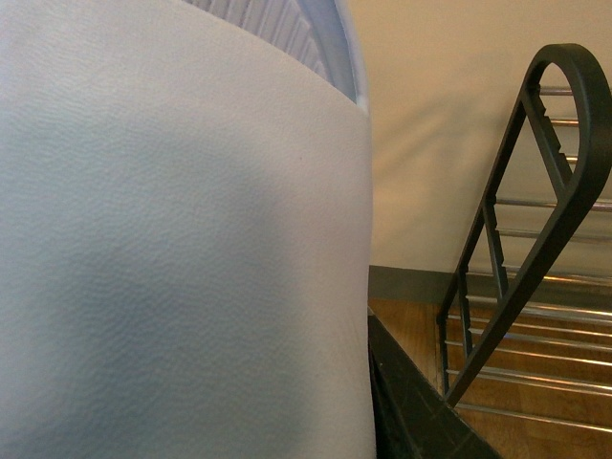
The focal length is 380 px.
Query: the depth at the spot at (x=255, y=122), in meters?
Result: 0.064 m.
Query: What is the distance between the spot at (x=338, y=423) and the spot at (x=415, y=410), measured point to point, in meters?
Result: 0.013 m.
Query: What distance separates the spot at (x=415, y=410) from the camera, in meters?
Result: 0.064 m.
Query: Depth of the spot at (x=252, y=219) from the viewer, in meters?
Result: 0.062 m.
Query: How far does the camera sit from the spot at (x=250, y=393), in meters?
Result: 0.059 m.
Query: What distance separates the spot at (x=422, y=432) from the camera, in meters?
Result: 0.060 m.
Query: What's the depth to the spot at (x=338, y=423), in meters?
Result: 0.063 m.
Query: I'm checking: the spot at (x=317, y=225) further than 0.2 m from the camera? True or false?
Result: False.
